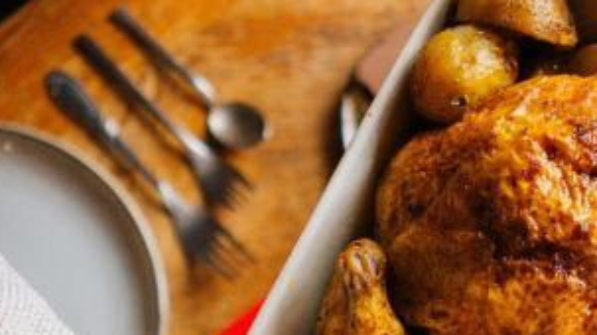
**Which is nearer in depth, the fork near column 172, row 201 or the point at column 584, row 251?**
The point at column 584, row 251

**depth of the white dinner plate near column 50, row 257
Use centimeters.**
~128.6cm

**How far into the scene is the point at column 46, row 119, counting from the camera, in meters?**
~1.314m

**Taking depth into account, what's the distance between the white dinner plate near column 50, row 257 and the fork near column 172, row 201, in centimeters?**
~8.8cm

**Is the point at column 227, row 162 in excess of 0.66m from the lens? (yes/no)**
Yes

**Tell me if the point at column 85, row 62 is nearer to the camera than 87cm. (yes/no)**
No

